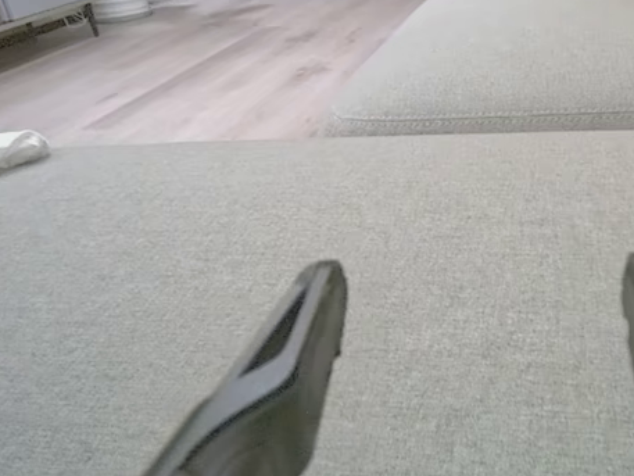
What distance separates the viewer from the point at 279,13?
3248 mm

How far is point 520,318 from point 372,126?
1.449 feet

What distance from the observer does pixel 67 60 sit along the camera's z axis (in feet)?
9.405

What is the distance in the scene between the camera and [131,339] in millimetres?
313

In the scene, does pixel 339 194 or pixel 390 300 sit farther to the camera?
pixel 339 194

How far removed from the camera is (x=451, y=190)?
1.239 feet

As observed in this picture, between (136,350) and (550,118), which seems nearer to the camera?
(136,350)

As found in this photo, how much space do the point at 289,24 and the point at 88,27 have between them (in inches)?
43.51

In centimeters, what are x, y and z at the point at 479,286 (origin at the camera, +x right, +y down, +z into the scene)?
(6.9, 2.1, 28.9)

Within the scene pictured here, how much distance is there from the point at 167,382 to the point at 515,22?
2.230 feet

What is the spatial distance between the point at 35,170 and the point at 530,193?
37.0 cm

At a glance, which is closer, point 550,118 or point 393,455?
point 393,455

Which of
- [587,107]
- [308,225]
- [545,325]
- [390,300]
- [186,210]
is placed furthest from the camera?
[587,107]

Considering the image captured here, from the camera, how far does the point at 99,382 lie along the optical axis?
293 millimetres

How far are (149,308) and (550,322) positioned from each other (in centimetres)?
17.9

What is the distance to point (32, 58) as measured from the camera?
3.000 m

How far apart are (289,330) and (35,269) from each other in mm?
321

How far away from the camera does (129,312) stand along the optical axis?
0.331 m

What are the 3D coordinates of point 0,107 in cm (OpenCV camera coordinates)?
(-95.0, -40.3, 235.4)

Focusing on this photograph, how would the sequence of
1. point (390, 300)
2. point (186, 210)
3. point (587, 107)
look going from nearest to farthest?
point (390, 300)
point (186, 210)
point (587, 107)

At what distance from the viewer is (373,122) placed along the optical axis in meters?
0.681

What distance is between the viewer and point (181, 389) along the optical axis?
278 mm

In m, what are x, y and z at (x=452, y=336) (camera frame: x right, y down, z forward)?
(0.053, 0.039, 0.266)
